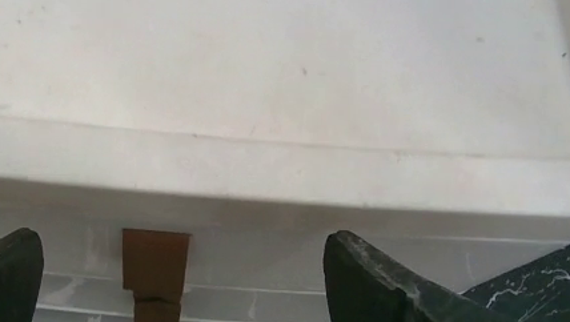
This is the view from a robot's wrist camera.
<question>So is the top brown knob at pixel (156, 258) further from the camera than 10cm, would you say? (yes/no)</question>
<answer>yes</answer>
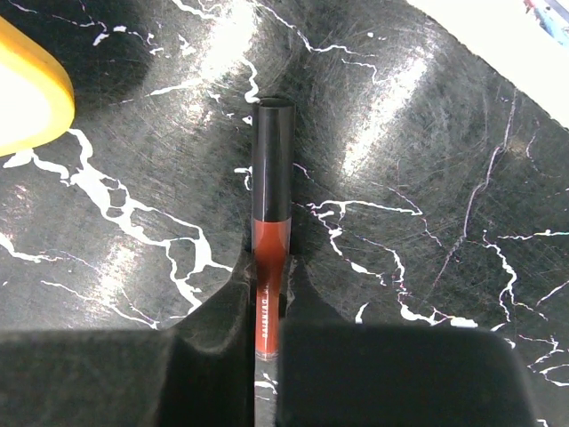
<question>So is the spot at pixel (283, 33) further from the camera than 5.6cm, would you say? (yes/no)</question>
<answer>yes</answer>
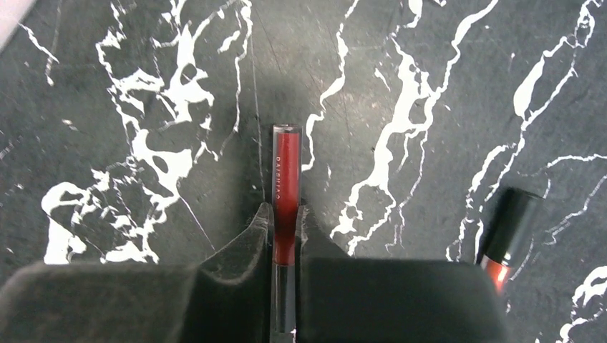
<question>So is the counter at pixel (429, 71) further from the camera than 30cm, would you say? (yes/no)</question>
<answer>no</answer>
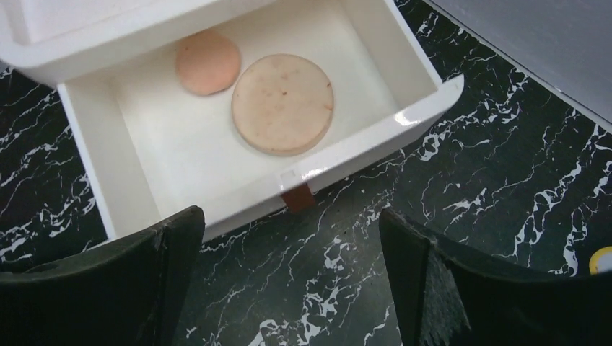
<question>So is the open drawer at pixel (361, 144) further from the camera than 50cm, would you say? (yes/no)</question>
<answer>no</answer>
